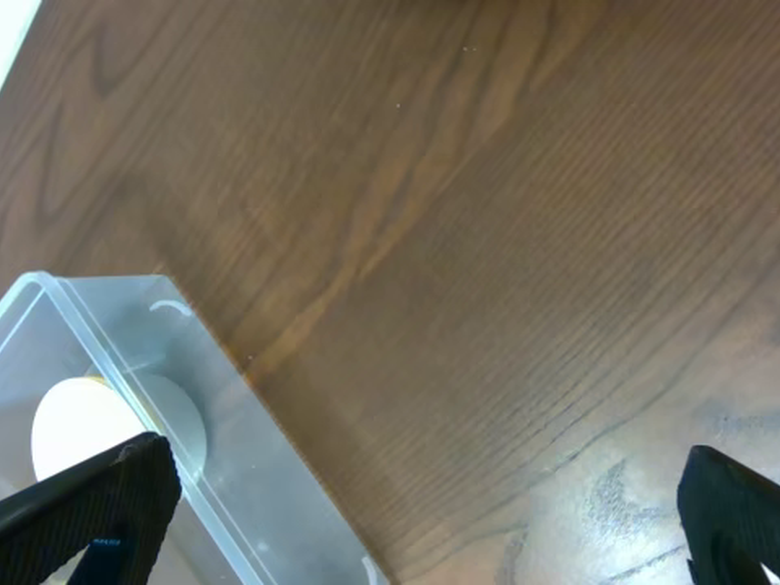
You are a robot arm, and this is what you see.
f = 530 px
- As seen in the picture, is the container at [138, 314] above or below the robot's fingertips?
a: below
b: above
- b
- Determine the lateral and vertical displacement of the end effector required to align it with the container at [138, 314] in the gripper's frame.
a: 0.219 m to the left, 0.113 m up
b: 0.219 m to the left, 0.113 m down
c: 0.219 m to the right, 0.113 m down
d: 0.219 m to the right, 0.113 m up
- b
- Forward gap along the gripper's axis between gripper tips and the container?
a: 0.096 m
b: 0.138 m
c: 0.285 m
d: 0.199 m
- c
